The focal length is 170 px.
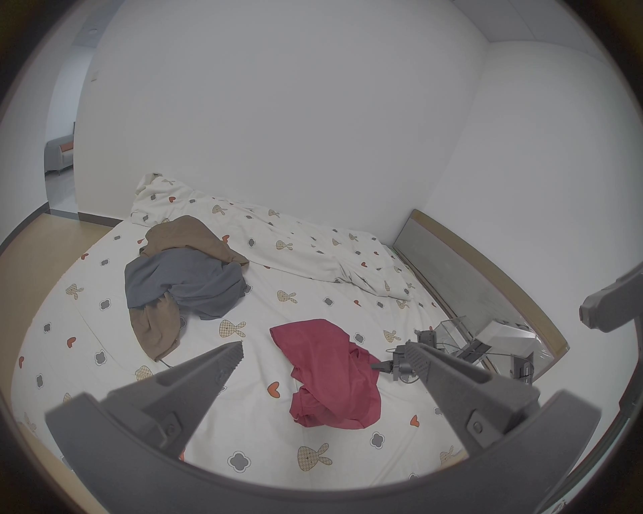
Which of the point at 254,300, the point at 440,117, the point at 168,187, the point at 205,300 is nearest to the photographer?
the point at 205,300

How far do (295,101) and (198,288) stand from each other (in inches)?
43.37

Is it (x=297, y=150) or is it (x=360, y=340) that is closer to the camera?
(x=360, y=340)

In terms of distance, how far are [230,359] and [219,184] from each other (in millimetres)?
1211

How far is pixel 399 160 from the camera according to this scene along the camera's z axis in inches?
44.94

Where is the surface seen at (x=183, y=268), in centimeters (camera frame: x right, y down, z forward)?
(-37.7, 3.0, 39.7)

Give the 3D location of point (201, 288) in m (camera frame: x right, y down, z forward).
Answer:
(-0.325, 0.082, 0.408)

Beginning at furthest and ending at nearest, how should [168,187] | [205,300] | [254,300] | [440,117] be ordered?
1. [440,117]
2. [168,187]
3. [254,300]
4. [205,300]

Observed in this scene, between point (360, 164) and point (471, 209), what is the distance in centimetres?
90.7

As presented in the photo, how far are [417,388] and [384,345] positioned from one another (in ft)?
0.674

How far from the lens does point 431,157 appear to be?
45.89 inches

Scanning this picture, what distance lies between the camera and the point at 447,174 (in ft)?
4.044

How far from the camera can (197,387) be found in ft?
0.167

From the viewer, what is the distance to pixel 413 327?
74.5cm

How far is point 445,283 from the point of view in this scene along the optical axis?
1.036 meters

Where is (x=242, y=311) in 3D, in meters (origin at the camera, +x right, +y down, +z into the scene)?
(-0.259, 0.177, 0.528)

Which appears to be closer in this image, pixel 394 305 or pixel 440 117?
pixel 394 305

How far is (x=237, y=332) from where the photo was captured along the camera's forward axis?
18.17 inches

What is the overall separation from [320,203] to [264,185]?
0.409 m

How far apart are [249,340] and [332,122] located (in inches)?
47.98

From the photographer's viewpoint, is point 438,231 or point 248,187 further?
point 438,231

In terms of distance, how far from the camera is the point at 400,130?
1.007m

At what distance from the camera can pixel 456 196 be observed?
45.07 inches
